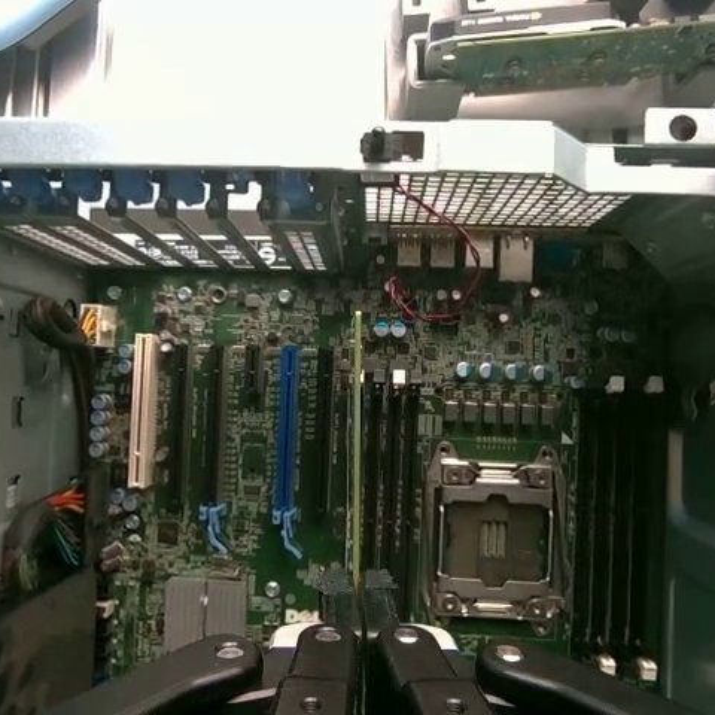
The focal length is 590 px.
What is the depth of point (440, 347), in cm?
33.0
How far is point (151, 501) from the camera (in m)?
0.337
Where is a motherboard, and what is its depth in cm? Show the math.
Location: (335, 431)
Endpoints: (95, 466), (654, 445)
Apparent size = sqrt((654 - 95)^2 + (466 - 445)^2) = 559 px
Actual size ≈ 31.4 cm
Depth = focal length * actual size / apparent size = 590 * 31.4 / 559 = 33.1 cm
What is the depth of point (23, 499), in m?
0.289
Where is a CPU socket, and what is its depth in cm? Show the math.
Location: (495, 536)
Endpoints: (491, 617), (496, 462)
Apparent size = sqrt((496 - 491)^2 + (617 - 462)^2) = 155 px
Actual size ≈ 8.4 cm
Depth = focal length * actual size / apparent size = 590 * 8.4 / 155 = 32.0 cm
